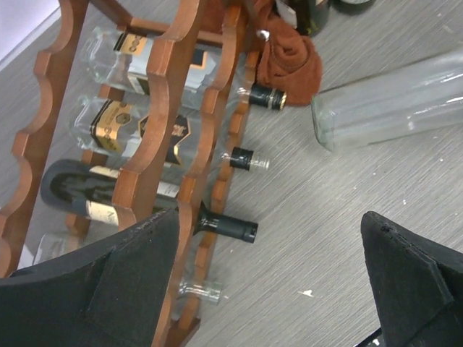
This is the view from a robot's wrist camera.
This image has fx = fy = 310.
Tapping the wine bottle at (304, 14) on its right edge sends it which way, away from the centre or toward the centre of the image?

toward the centre

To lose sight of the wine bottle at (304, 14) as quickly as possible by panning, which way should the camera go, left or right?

left

